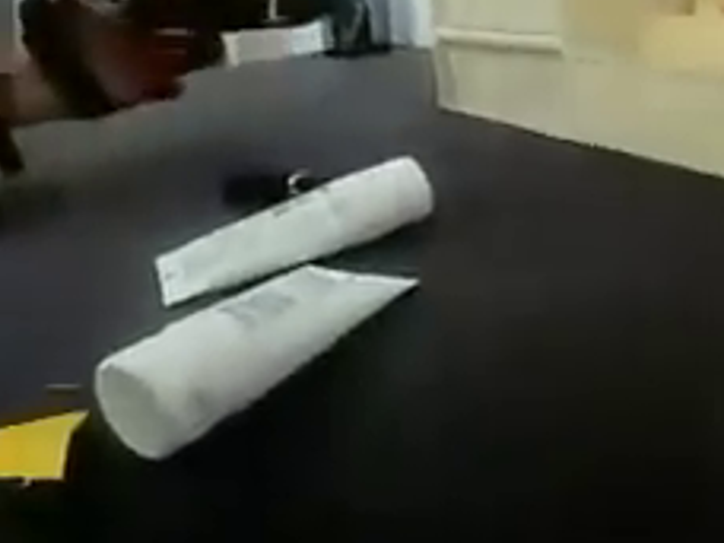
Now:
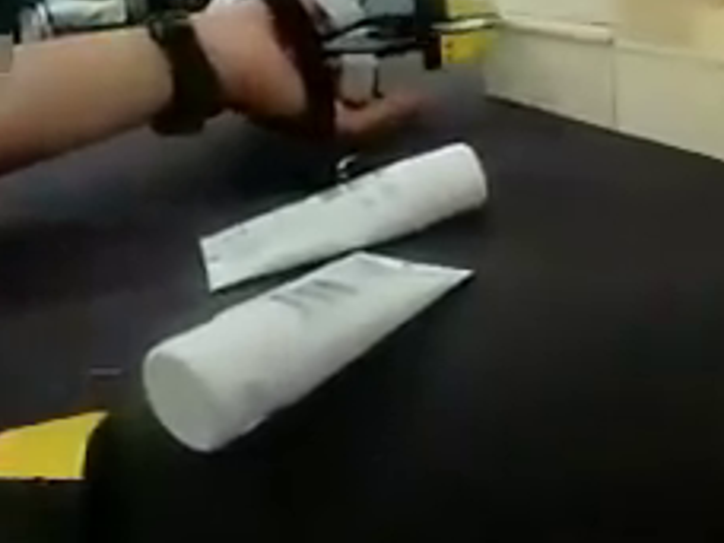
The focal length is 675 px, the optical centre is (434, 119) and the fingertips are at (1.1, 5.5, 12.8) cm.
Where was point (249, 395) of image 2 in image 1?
[197, 405]
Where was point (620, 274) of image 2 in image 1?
[566, 279]
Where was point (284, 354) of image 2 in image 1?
[230, 365]
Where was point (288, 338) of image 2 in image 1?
[233, 350]
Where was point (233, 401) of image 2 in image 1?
[181, 411]
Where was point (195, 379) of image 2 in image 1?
[144, 391]
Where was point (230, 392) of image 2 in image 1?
[178, 402]
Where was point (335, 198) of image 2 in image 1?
[284, 213]
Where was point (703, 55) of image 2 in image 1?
[650, 60]
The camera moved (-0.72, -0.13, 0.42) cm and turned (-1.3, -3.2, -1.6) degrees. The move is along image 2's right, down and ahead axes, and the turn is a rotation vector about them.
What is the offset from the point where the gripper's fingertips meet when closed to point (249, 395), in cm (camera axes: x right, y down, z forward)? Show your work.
Match in image 1: (197, 405)
Lens distortion: too large to triangulate
Depth ≈ 14.1 cm
Right of the camera ≈ -4.2 cm
Down from the camera ≈ 6.3 cm
From the fingertips = (right, down, depth) - fingertips = (-4.2, 6.3, 14.1) - (1.1, 5.5, 12.8) = (-5.3, 0.8, 1.3) cm
Between the fingers? no
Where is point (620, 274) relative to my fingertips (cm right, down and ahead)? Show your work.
Match in image 1: (566, 279)
Lens distortion: too large to triangulate
Depth ≈ 21.9 cm
Right of the camera ≈ 6.3 cm
Down from the camera ≈ 5.3 cm
From the fingertips = (right, down, depth) - fingertips = (6.3, 5.3, 21.9) - (1.1, 5.5, 12.8) = (5.2, -0.2, 9.1) cm
Between the fingers? no
